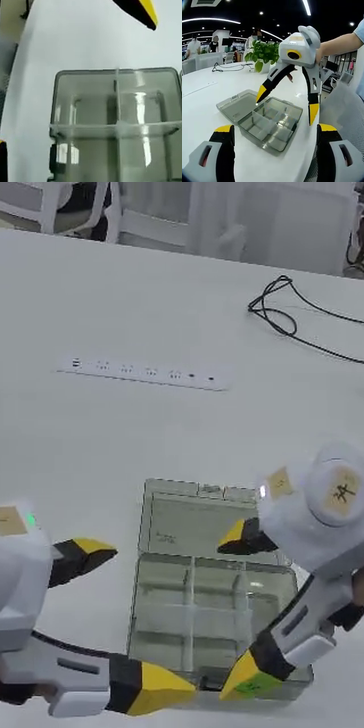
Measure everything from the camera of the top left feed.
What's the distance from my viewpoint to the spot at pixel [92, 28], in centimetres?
25.2 cm

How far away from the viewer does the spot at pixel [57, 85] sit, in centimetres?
16.8 cm

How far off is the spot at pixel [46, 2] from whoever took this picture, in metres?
0.291 m

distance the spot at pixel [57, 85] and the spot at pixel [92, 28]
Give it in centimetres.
12.3 cm

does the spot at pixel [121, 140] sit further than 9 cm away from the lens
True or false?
true

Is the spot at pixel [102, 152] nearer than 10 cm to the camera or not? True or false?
false

